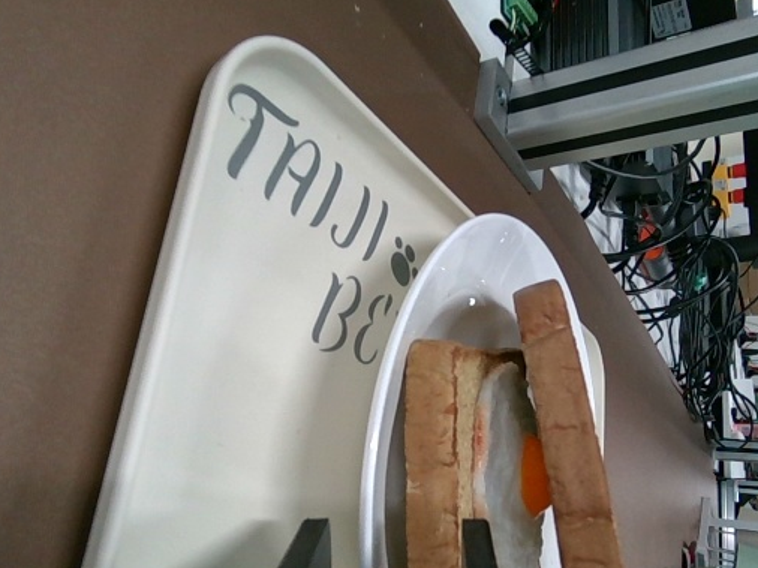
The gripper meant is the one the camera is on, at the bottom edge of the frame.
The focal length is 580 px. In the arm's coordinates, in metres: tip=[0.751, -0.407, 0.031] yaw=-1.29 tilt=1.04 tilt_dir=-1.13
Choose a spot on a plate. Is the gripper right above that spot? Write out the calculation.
Plate: at (457, 273)
Going straight down, the gripper lands at: (317, 536)
Gap right in the picture: about 0.048 m
Gap up in the picture: about 0.085 m
Picture right, in the arm's axes = (cos(yaw), sin(yaw)) = (cos(-1.29), sin(-1.29)) = (0.277, -0.961)
Picture up, in the arm's axes = (-sin(yaw), cos(yaw)) = (0.961, 0.277)
Move = gap right * picture right + gap up * picture up = 0.048 * (0.277, -0.961) + 0.085 * (0.961, 0.277) = (0.095, -0.023) m
Goal = tip + move = (0.751, -0.407) + (0.095, -0.023) = (0.846, -0.430) m
Length of the move = sqrt(0.095^2 + (-0.023)^2) = 0.098 m
Lined up (within 0.02 m)? 0.098 >= 0.02, so no
